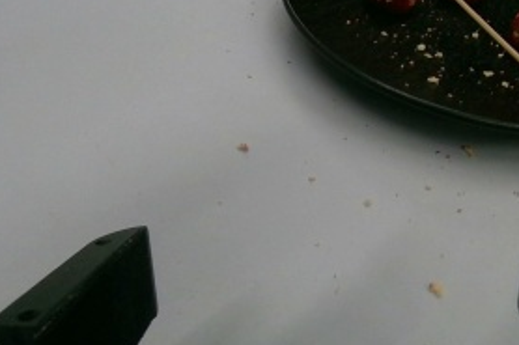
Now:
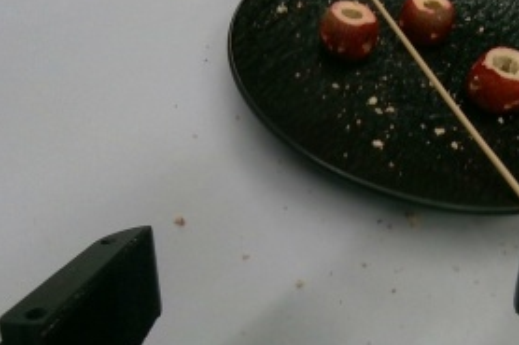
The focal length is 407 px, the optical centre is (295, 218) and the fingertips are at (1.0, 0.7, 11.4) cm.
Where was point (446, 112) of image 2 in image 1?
[493, 58]
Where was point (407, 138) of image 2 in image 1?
[459, 78]
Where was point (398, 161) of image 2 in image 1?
[455, 93]
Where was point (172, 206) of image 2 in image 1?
[233, 135]
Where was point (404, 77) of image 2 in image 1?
[447, 30]
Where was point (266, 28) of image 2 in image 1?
out of view
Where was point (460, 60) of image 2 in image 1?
[497, 18]
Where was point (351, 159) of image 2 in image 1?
[412, 88]
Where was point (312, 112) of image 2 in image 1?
[366, 52]
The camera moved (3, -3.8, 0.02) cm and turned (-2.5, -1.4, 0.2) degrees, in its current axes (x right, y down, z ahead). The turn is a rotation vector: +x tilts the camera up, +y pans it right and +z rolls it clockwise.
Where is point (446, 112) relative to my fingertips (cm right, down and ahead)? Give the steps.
Match in image 1: (493, 58)
Lens distortion: small
Without the rotation = (493, 58) rotated by (2.5, 1.4, -0.2) degrees = (509, 34)
Parallax in y = 34 - 112 = -78 px
Pixels from centre = 34 - 218 = -184 px
Depth = (focal length × move down - pixels from centre × move ahead) / parallax = (407 × (-3.8) - (-184) × 0.02) / (-78) = (-1546.6 - (-3.68)) / (-78) = -1542.92 / (-78) = 19.8 cm
Right of the camera = (x - centre x) × depth / focal length = (446 - 295) × 19.8 / 407 = 7.3 cm
Down from the camera = (y - centre y) × depth / focal length = (112 - 218) × 19.8 / 407 = -5.2 cm
Offset = (right, down, depth) - fingertips = (7.3, -5.2, 19.8) - (1.0, 0.7, 11.4) = (6.3, -5.9, 8.4) cm
If I closed now, would that point be between the fingertips? no
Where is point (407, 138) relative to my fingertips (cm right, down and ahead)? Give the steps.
Match in image 1: (459, 78)
Lens distortion: small
Without the rotation = (459, 78) rotated by (2.5, 1.4, -0.2) degrees = (473, 56)
Parallax in y = 56 - 138 = -82 px
Pixels from centre = 56 - 218 = -162 px
Depth = (focal length × move down - pixels from centre × move ahead) / parallax = (407 × (-3.8) - (-162) × 0.02) / (-82) = (-1546.6 - (-3.24)) / (-82) = -1543.36 / (-82) = 18.8 cm
Right of the camera = (x - centre x) × depth / focal length = (407 - 295) × 18.8 / 407 = 5.2 cm
Down from the camera = (y - centre y) × depth / focal length = (138 - 218) × 18.8 / 407 = -3.7 cm
Offset = (right, down, depth) - fingertips = (5.2, -3.7, 18.8) - (1.0, 0.7, 11.4) = (4.2, -4.4, 7.4) cm
If I closed now, would that point be between the fingertips? no
